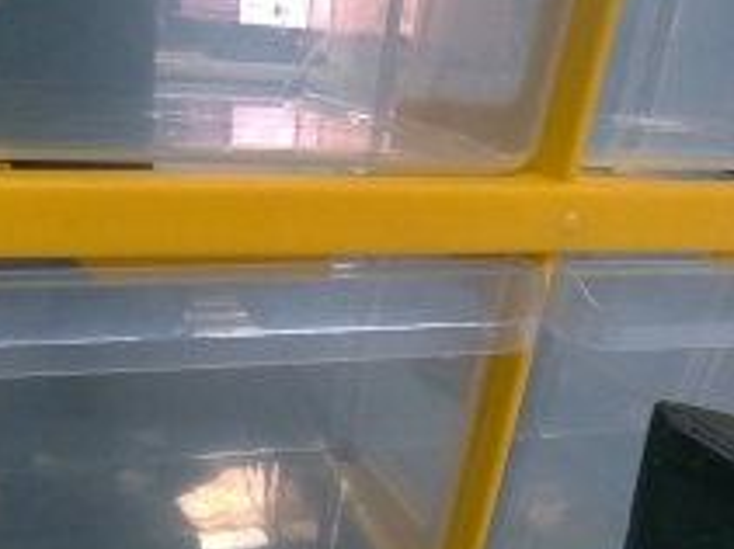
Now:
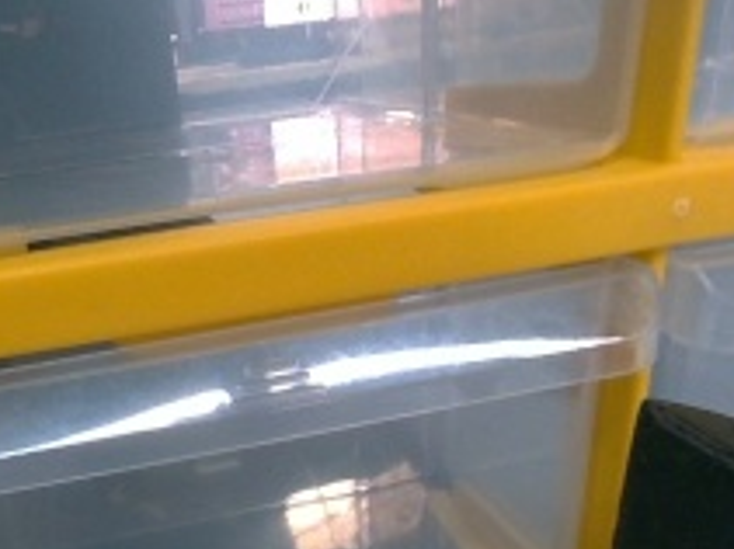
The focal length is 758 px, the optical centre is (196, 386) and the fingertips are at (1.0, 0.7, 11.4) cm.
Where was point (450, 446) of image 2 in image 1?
[358, 423]
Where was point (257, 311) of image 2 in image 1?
[209, 250]
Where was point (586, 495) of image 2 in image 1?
[465, 466]
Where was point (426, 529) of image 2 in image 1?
[328, 493]
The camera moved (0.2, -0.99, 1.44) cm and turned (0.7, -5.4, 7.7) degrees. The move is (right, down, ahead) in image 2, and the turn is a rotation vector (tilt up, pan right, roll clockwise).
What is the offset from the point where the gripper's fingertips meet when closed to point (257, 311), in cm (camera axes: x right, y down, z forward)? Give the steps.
Same point in image 1: (209, 250)
Lens distortion: small
With the camera's turn undone = (209, 250) rotated by (-0.7, 5.4, -7.7) degrees = (263, 254)
Shift in y = 254 - 311 = -57 px
Pixels from centre = 254 - 386 = -132 px
Depth = (focal length · move down - pixels from centre · move ahead) / shift = (758 · (-0.99) - (-132) · 1.44) / (-57) = (-750.42 - (-190.08)) / (-57) = -560.34 / (-57) = 9.8 cm
Right of the camera = (x - centre x) · depth / focal length = (257 - 196) · 9.8 / 758 = 0.8 cm
Down from the camera = (y - centre y) · depth / focal length = (311 - 386) · 9.8 / 758 = -1.0 cm
From the fingertips = (right, down, depth) - fingertips = (0.8, -1.0, 9.8) - (1.0, 0.7, 11.4) = (-0.2, -1.7, -1.6) cm
Would closing now pinch that exact spot? no
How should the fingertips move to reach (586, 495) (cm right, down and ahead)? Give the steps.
Same point in image 1: (465, 466)
Lens distortion: small
With the camera's turn undone = (465, 466) rotated by (-0.7, 5.4, -7.7) degrees = (558, 436)
Shift in y = 436 - 495 = -59 px
Pixels from centre = 436 - 386 = 50 px
Depth = (focal length · move down - pixels from centre · move ahead) / shift = (758 · (-0.99) - 50 · 1.44) / (-59) = (-750.42 - 72) / (-59) = -822.42 / (-59) = 13.9 cm
Right of the camera = (x - centre x) · depth / focal length = (586 - 196) · 13.9 / 758 = 7.2 cm
Down from the camera = (y - centre y) · depth / focal length = (495 - 386) · 13.9 / 758 = 2.0 cm
From the fingertips = (right, down, depth) - fingertips = (7.2, 2.0, 13.9) - (1.0, 0.7, 11.4) = (6.2, 1.3, 2.5) cm
Would closing now pinch that exact spot? no
